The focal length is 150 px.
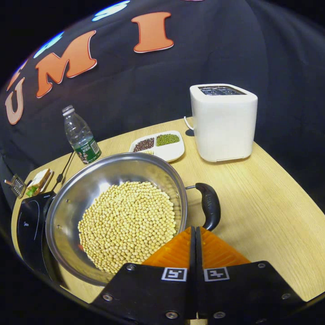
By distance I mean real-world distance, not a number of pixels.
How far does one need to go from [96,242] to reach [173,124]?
468 millimetres

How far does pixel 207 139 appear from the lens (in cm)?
25.1

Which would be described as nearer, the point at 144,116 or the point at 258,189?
the point at 258,189

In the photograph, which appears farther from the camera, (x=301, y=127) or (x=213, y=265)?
(x=301, y=127)

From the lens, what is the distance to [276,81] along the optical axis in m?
0.381

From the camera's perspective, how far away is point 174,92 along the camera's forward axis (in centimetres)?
54.9

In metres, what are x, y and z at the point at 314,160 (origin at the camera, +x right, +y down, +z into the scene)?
(0.640, -0.016, 0.355)

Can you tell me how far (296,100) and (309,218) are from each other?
1.822 ft

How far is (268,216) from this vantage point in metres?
0.155

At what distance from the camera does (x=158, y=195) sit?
23.7 centimetres

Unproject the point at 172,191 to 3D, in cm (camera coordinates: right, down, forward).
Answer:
(1.4, 5.0, 21.9)

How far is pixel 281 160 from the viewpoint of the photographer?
0.548 m

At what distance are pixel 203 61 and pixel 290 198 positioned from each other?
63.8 cm

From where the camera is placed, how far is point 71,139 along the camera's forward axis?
28.2 cm

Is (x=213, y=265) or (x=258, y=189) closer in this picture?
(x=213, y=265)

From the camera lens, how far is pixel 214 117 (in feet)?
0.711

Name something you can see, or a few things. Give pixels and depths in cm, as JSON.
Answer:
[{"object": "toaster", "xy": [224, 122], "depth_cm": 21.6}]

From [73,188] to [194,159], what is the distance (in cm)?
27.6
